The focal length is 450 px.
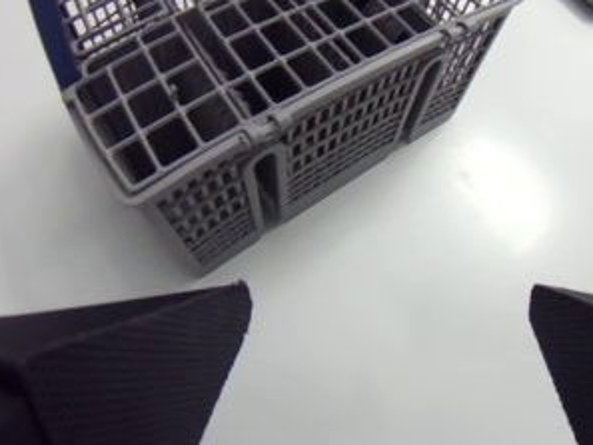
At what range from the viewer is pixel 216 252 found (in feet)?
0.82

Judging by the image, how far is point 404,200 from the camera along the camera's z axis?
0.925ft

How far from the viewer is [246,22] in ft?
0.60

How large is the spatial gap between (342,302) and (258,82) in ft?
0.45

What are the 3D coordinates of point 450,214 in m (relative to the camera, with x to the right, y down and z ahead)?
(0.098, -0.004, 0.278)

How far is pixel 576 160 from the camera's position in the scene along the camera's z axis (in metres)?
0.29

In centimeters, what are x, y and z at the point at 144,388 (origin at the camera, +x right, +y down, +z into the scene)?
(-2.8, 2.9, 7.4)

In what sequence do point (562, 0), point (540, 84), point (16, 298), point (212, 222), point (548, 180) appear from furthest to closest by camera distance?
point (562, 0) > point (540, 84) > point (548, 180) > point (16, 298) > point (212, 222)

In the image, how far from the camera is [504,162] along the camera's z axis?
292 millimetres

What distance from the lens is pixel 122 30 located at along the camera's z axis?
0.574ft

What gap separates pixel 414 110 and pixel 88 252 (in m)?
0.22

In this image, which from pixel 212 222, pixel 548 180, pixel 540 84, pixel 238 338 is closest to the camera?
pixel 238 338

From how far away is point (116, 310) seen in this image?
7.7 cm

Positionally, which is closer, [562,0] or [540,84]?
[540,84]

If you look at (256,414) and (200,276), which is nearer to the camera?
(256,414)

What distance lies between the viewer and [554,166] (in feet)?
0.95

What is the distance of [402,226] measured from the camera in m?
0.28

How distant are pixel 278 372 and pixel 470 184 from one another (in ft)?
0.57

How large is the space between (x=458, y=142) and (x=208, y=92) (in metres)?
0.20

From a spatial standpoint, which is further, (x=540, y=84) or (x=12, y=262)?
(x=540, y=84)

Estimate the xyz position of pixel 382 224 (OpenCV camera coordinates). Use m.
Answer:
(0.053, 0.001, 0.276)

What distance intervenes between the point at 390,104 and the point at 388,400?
0.532 ft

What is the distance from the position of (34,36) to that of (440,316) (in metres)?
0.40
